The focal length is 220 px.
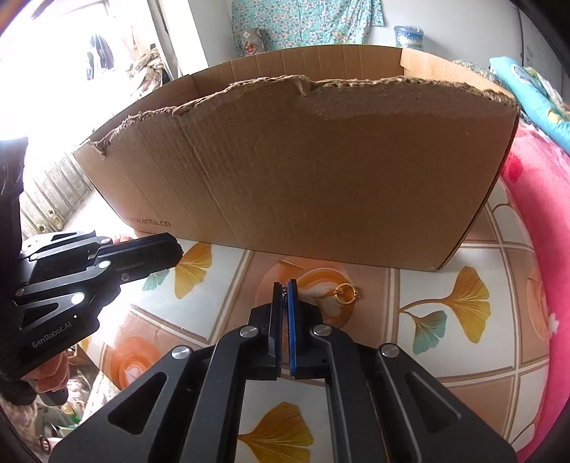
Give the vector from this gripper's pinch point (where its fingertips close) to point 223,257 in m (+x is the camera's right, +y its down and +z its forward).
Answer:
(-0.044, -0.020, 0.028)

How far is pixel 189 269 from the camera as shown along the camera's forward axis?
15.6 cm

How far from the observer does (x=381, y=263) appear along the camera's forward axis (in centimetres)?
12.4

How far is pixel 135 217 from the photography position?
0.17 m

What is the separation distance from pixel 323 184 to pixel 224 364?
0.08 m

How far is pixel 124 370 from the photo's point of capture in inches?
4.19

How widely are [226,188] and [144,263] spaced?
63 mm

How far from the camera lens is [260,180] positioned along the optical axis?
9.7cm

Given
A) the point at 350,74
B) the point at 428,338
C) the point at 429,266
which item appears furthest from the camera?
the point at 350,74

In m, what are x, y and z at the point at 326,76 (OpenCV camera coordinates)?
(0.053, -0.195, 0.212)

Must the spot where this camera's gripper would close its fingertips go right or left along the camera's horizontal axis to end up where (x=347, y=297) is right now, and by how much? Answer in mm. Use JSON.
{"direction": "right", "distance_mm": 37}

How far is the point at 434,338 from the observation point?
91 mm

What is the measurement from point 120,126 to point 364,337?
0.18 metres

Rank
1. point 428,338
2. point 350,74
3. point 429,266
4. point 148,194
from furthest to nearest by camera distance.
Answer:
point 350,74, point 148,194, point 429,266, point 428,338

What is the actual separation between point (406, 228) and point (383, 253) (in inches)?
1.00

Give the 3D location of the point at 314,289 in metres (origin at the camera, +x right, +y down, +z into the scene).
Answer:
(0.019, 0.032, 0.129)

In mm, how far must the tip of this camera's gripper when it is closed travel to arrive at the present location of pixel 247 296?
24

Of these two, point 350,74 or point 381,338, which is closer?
point 381,338

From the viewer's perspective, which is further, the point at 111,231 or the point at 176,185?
the point at 111,231

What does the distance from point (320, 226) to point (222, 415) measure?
0.311 ft

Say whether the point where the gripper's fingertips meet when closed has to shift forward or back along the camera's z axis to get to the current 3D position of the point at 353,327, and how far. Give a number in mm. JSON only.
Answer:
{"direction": "back", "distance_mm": 20}

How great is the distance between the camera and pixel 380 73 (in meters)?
0.19

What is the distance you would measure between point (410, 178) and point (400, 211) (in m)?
0.02

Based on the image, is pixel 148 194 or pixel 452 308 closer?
pixel 452 308

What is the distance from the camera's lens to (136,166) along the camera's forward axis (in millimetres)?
110

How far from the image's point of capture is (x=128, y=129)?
8.4 cm

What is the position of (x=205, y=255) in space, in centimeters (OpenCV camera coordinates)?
(-5.9, 1.5, 16.1)
